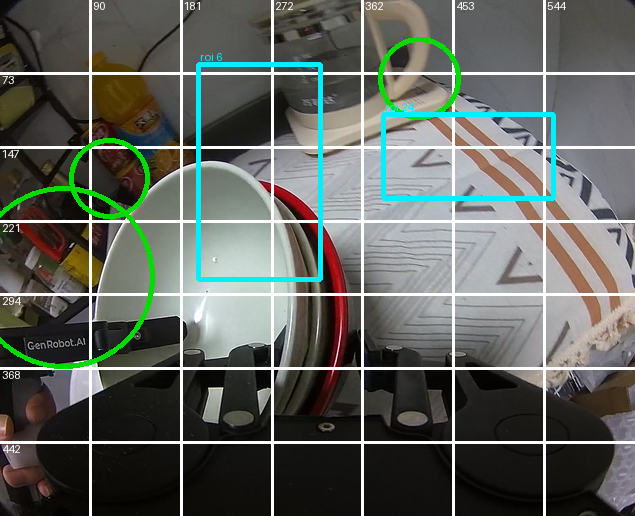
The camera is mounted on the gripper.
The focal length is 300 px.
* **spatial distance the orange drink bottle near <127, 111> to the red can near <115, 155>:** 9.7cm
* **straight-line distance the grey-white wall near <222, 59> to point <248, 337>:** 45.3cm
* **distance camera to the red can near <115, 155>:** 37.5cm
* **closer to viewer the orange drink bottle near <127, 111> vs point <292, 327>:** Point <292, 327>
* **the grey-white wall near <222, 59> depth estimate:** 38.2cm
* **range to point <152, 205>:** 14.8cm
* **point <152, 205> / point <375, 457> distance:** 16.5cm
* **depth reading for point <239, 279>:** 17.6cm
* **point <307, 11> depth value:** 22.9cm
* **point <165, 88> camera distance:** 38.1cm
